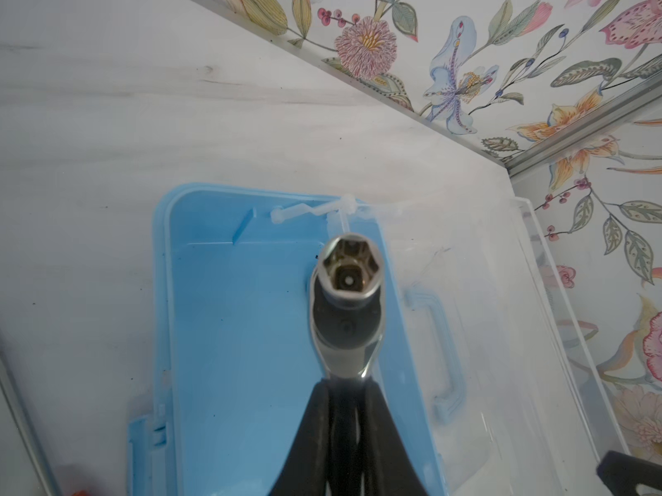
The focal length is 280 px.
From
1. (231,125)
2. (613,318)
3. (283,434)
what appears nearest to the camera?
(283,434)

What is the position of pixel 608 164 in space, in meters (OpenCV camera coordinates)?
(0.541, -0.152, 0.506)

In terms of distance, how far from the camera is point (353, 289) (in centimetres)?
8.9

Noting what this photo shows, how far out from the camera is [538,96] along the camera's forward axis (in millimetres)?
473

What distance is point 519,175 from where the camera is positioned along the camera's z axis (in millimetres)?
643

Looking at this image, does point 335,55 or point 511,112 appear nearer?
point 335,55

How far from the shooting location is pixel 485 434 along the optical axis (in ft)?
1.029

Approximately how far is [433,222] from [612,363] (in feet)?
1.417

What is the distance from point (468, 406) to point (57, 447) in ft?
1.137

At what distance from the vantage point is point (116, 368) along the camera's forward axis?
0.582ft

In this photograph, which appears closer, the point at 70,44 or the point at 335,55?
the point at 70,44

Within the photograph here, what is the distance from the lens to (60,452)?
0.514 feet

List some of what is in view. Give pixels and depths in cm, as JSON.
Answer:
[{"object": "socket ratchet", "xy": [347, 296], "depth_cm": 8.7}]

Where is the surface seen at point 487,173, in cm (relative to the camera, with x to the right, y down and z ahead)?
(31.4, -14.0, 53.5)

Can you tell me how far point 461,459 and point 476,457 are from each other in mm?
26

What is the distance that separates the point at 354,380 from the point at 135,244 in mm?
187

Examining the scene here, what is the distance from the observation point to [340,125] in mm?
352

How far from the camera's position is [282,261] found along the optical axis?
249 mm
